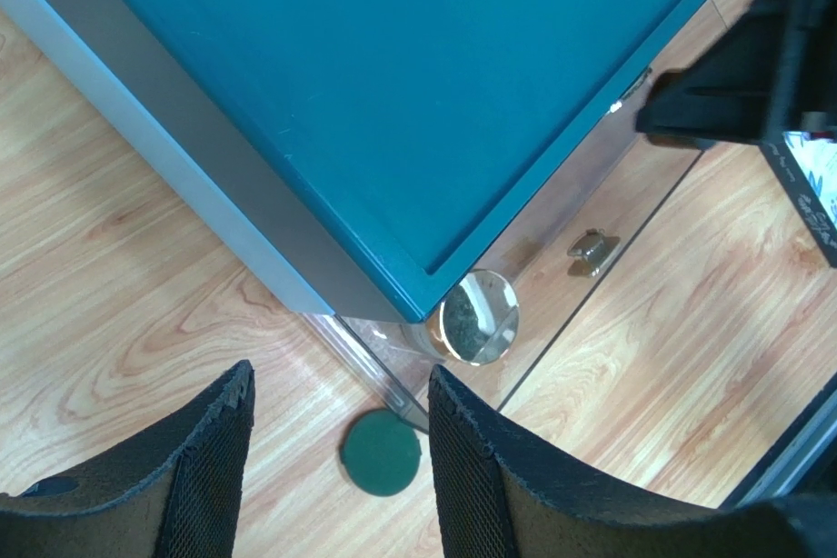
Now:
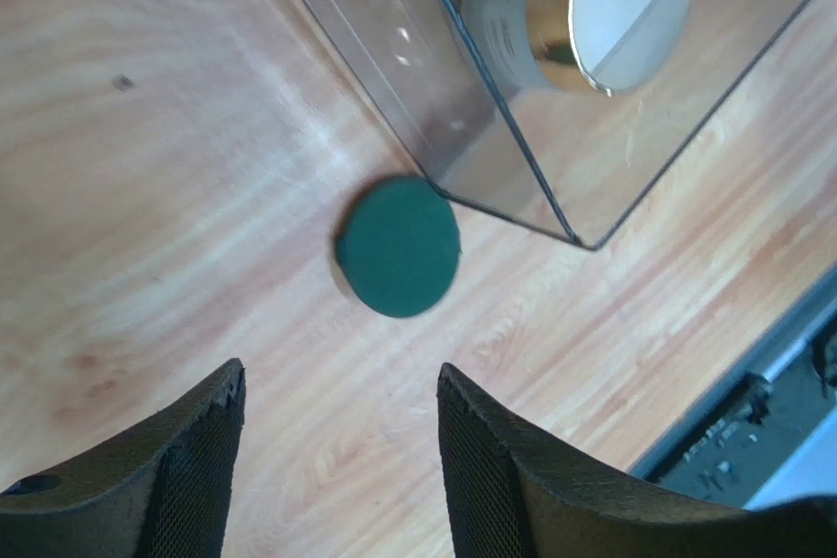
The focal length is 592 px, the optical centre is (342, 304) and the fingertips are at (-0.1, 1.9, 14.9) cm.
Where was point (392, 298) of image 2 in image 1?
[378, 483]
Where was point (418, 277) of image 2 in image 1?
[394, 470]
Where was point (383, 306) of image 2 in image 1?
[373, 489]
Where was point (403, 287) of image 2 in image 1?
[384, 477]
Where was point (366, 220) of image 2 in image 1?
[356, 436]
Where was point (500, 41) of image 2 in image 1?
[418, 339]
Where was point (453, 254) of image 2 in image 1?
[415, 455]
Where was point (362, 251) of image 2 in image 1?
[356, 454]
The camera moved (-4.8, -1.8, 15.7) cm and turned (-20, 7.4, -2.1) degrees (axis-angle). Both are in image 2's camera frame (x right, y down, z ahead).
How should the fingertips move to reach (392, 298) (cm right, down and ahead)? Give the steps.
In image 1: (378, 483)
Lens distortion: small
Without the rotation = (378, 483) rotated by (20, -7.4, 2.1) degrees = (298, 271)
Parallax in x = 298 - 392 = -94 px
Pixels from centre = 298 - 342 = -44 px
Depth = (focal length * move right - pixels from centre * move ahead) / parallax = (592 * (-4.8) - (-44) * 15.7) / (-94) = (-2841.6 - (-690.8)) / (-94) = -2150.8 / (-94) = 22.9 cm
Right of the camera = (x - centre x) * depth / focal length = (392 - 342) * 22.9 / 592 = 1.9 cm
Down from the camera = (y - centre y) * depth / focal length = (298 - 304) * 22.9 / 592 = -0.2 cm
From the fingertips = (right, down, depth) - fingertips = (1.9, -0.2, 22.9) - (-0.1, 1.9, 14.9) = (2.0, -2.1, 8.0) cm
Is that point where the fingertips would close? no
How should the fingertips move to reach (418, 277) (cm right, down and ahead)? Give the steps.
In image 1: (394, 470)
Lens distortion: small
Without the rotation = (394, 470) rotated by (20, -7.4, 2.1) degrees = (314, 259)
Parallax in x = 314 - 418 = -104 px
Pixels from centre = 314 - 342 = -28 px
Depth = (focal length * move right - pixels from centre * move ahead) / parallax = (592 * (-4.8) - (-28) * 15.7) / (-104) = (-2841.6 - (-439.6)) / (-104) = -2402 / (-104) = 23.1 cm
Right of the camera = (x - centre x) * depth / focal length = (418 - 342) * 23.1 / 592 = 3.0 cm
Down from the camera = (y - centre y) * depth / focal length = (277 - 304) * 23.1 / 592 = -1.1 cm
From the fingertips = (right, down, depth) - fingertips = (3.0, -1.1, 23.1) - (-0.1, 1.9, 14.9) = (3.1, -3.0, 8.2) cm
Is that point where the fingertips would close? no
